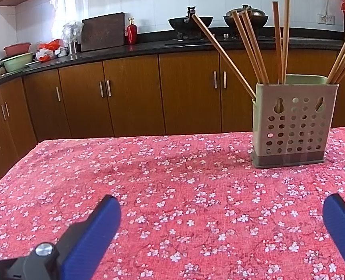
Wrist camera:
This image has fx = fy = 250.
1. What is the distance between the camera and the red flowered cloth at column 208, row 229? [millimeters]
285 mm
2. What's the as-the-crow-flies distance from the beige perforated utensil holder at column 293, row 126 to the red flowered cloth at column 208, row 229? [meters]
0.211 m
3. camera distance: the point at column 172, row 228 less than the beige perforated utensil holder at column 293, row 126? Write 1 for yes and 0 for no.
1
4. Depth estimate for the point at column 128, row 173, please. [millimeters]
423 mm
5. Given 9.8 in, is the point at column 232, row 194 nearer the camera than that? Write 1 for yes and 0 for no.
0
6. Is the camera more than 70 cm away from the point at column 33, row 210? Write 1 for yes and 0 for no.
0
